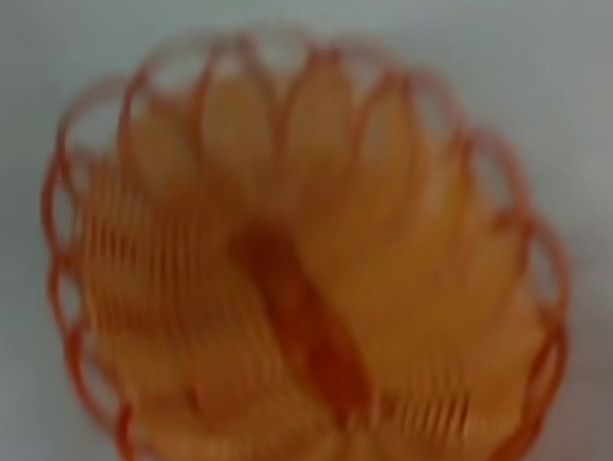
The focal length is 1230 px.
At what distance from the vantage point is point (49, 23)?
44.6 cm

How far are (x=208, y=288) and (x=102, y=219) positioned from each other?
41 millimetres

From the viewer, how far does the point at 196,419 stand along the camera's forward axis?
32.0 centimetres

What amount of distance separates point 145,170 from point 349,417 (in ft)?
0.341

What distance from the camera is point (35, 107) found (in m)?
0.420

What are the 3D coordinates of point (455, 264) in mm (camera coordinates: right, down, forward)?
(39, 9, 332)

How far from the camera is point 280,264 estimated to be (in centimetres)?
34.6

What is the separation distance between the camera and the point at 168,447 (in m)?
0.314

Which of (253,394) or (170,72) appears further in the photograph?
(170,72)

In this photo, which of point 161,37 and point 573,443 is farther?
point 161,37

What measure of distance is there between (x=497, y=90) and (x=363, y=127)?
0.047 metres

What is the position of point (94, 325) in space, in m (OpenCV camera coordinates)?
(-0.059, 0.026, 0.341)

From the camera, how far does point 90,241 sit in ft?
1.169

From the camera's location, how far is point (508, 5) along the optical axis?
1.324 ft

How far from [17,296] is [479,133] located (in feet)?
0.484

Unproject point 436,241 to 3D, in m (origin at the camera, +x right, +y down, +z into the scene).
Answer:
(0.035, 0.003, 0.337)

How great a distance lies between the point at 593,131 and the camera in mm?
366

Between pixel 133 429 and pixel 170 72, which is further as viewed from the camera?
pixel 170 72

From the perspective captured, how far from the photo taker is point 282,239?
1.150 ft

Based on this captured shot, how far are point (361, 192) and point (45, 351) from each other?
4.06 inches

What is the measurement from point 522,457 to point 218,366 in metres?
0.082
